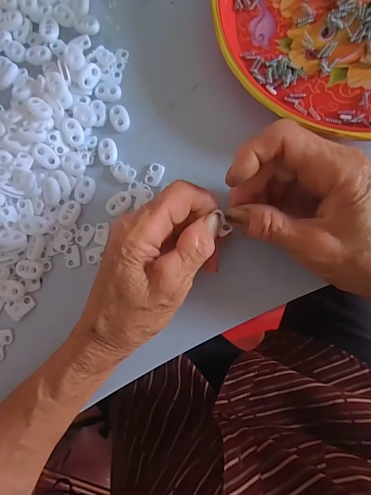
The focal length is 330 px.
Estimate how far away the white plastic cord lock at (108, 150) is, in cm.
26.8
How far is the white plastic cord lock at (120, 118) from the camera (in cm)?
26.9
